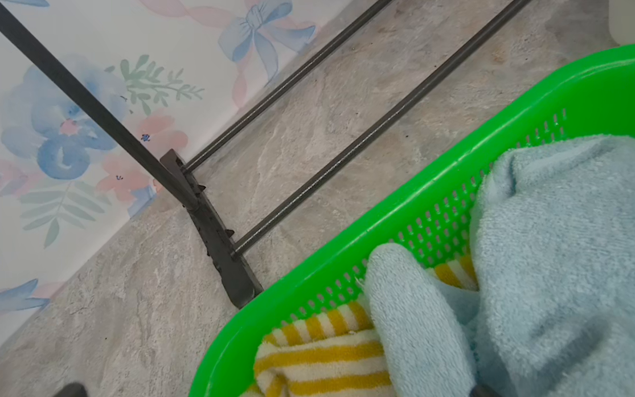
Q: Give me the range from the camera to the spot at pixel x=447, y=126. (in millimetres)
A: Approx. 404 millimetres
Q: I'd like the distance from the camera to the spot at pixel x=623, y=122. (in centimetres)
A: Approx. 26.3 centimetres
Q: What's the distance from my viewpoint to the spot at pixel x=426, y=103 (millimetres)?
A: Approx. 433 millimetres
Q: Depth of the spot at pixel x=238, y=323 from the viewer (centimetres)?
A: Approx. 24.7 centimetres
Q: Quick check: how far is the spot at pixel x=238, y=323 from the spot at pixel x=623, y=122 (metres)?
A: Approx. 0.277 metres
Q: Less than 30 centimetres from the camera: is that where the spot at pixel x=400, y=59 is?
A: No
